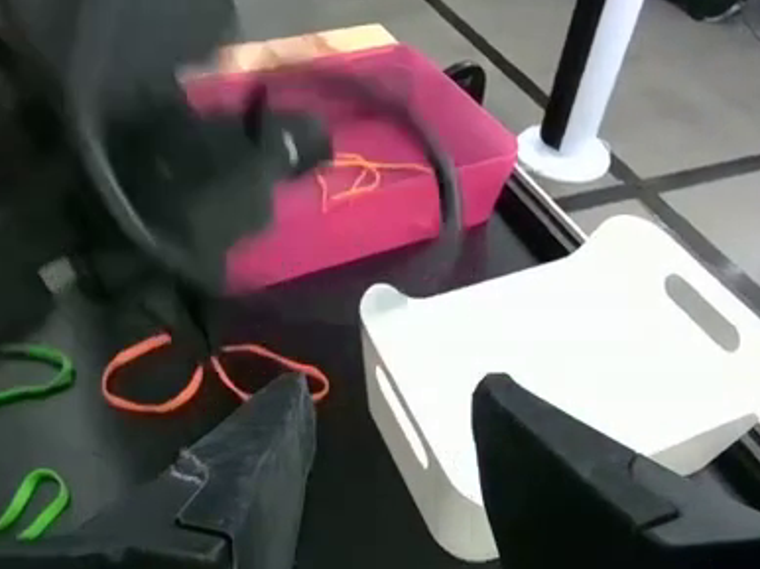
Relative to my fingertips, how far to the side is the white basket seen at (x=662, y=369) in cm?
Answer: Close to 18.1 cm right.
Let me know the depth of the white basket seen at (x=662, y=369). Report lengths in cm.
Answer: It's about 38.1 cm away.
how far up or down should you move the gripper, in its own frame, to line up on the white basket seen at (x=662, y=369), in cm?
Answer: You'd move 11.9 cm down.
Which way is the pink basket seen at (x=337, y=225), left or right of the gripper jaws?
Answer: Left!
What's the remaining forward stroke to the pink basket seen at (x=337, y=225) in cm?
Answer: Estimated 32.8 cm.
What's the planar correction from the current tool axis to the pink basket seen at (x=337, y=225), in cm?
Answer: The gripper should go 1.4 cm left and 5.2 cm down.
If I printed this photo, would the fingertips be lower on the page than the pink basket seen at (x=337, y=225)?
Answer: Yes.
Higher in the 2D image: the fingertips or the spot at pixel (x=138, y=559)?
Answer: In the 2D image, the fingertips appear higher than the spot at pixel (x=138, y=559).
